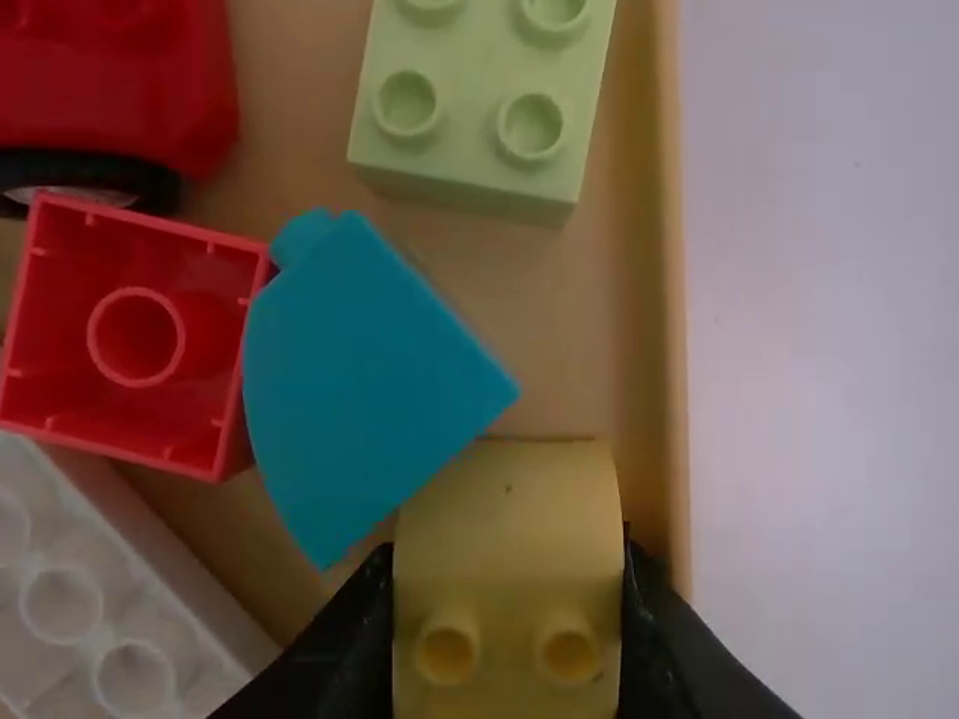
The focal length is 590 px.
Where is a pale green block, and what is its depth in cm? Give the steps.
Pixel: (480, 113)
Endpoints: (361, 72), (593, 115)
Apparent span = √((593 − 361)² + (115 − 72)²) = 236 px
Real span ≈ 3.1 cm
Distance from the camera = focal length × real span / apparent span = 590 × 3.1 / 236 = 7.8 cm
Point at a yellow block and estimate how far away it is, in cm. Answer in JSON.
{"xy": [508, 517], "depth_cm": 8.2}
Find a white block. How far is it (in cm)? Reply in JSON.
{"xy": [119, 644], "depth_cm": 9.0}
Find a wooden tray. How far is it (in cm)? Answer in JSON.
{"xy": [676, 300], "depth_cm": 9.6}
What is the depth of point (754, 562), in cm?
10.2
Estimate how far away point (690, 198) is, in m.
0.098
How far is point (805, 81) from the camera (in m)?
0.096
